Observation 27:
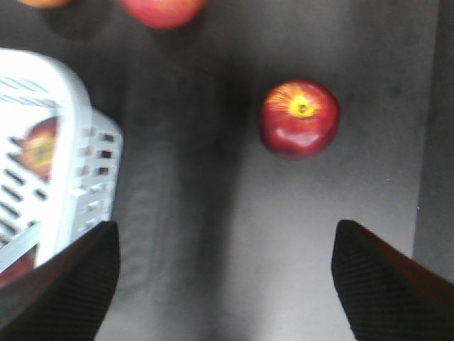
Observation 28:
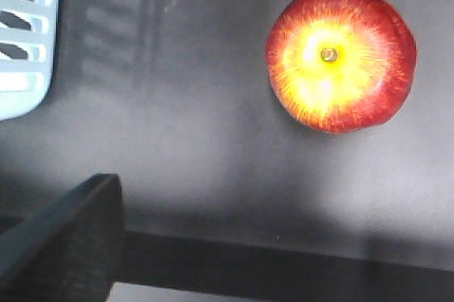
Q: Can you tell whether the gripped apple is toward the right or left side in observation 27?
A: right
